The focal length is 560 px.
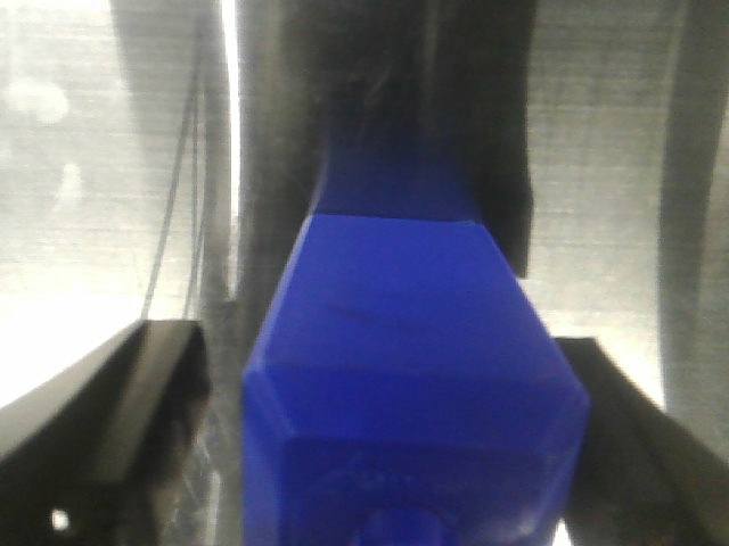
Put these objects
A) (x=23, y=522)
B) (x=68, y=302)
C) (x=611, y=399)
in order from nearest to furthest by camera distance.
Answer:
(x=23, y=522) → (x=611, y=399) → (x=68, y=302)

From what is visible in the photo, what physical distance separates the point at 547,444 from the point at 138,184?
111 millimetres

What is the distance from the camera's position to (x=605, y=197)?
0.455 feet

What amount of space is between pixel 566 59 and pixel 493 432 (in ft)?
0.300

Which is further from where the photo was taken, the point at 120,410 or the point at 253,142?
the point at 253,142

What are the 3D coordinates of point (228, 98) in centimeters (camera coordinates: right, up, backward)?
(-2.8, 3.5, -13.0)

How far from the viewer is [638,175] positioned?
13.6cm

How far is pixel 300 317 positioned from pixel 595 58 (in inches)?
3.61

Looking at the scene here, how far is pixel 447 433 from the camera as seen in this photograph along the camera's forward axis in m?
0.071

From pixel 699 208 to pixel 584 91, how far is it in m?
0.042

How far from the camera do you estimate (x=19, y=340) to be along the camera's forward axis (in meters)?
0.158

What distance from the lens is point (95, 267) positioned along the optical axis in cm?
14.9

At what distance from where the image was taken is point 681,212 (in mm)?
139

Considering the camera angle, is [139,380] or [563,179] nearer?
[139,380]

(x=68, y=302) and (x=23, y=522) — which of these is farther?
(x=68, y=302)

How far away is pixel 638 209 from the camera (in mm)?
140

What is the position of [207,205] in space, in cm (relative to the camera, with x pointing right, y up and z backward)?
(-3.6, 1.1, -14.1)

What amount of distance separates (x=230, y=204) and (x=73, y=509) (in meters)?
0.082

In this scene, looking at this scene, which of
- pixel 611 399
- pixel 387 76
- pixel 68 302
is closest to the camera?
pixel 611 399

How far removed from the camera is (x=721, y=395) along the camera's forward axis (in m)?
0.154

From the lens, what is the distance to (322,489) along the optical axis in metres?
0.071

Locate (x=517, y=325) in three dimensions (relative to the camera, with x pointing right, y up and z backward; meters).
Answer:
(0.026, -0.012, -0.088)

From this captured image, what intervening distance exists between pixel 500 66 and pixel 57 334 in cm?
13.6
